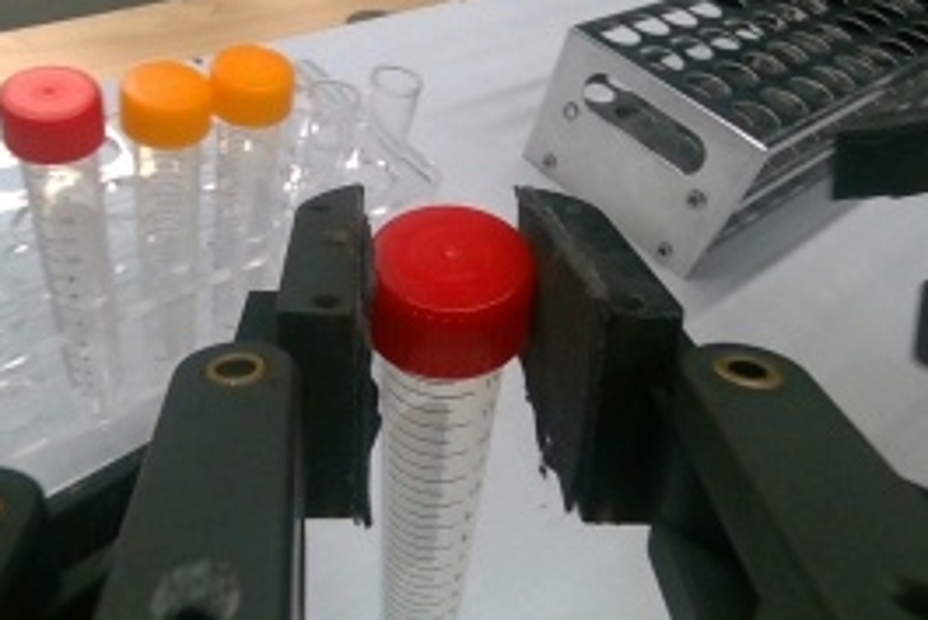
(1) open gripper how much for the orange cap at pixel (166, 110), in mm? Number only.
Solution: 20
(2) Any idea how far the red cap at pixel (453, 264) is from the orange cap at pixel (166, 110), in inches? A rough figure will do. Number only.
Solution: 4
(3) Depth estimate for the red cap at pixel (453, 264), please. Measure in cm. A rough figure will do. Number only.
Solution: 10
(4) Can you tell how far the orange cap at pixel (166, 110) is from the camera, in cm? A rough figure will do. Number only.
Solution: 17
